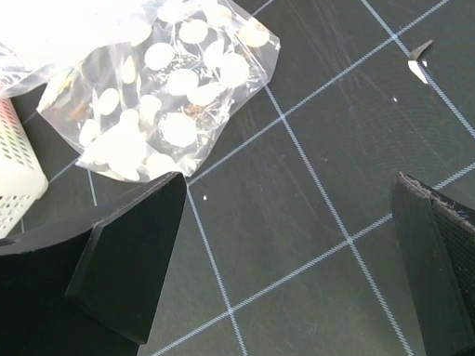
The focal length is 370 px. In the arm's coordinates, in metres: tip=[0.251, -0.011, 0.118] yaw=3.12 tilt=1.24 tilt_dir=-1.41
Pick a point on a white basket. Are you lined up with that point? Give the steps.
White basket: at (19, 178)
Where the gripper would land if lowered straight down: (361, 215)
Error right in the picture: about -0.330 m
Error up in the picture: about 0.044 m
Picture right, in the arm's axes = (cos(yaw), sin(yaw)) = (cos(3.12), sin(3.12)) = (-1.000, 0.022)
Picture up, in the arm's axes = (-sin(yaw), cos(yaw)) = (-0.022, -1.000)
Move = error right * picture right + error up * picture up = -0.330 * (-1.000, 0.022) + 0.044 * (-0.022, -1.000) = (0.329, -0.051) m
Goal = tip + move = (0.251, -0.011) + (0.329, -0.051) = (0.580, -0.062) m
Length of the move = sqrt(0.329^2 + (-0.051)^2) = 0.333 m
Lined up (within 0.02 m)? 0.333 >= 0.02, so no
